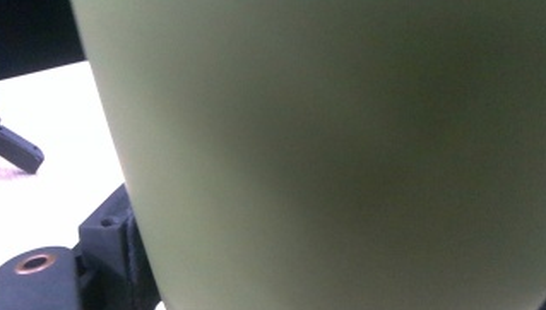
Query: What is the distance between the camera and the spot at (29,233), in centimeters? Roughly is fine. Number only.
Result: 26
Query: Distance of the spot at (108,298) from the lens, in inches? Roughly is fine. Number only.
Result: 3
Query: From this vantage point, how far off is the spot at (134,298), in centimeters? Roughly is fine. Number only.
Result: 7
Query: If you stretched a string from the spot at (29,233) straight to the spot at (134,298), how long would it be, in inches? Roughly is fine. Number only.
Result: 9
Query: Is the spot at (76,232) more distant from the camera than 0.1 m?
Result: yes
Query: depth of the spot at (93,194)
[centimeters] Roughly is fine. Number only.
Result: 29
